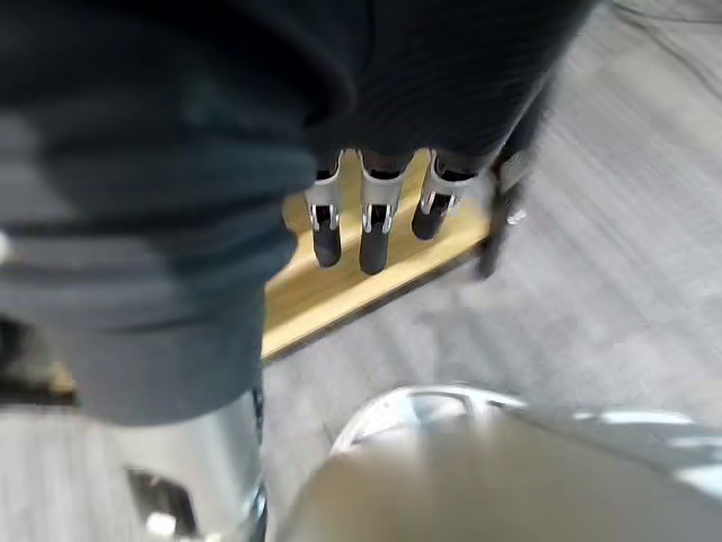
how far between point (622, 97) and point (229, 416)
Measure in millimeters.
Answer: around 787 millimetres
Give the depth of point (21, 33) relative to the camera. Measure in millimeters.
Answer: around 34 millimetres
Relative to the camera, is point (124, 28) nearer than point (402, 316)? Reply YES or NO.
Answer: YES
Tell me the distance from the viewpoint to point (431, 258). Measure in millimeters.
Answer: around 471 millimetres
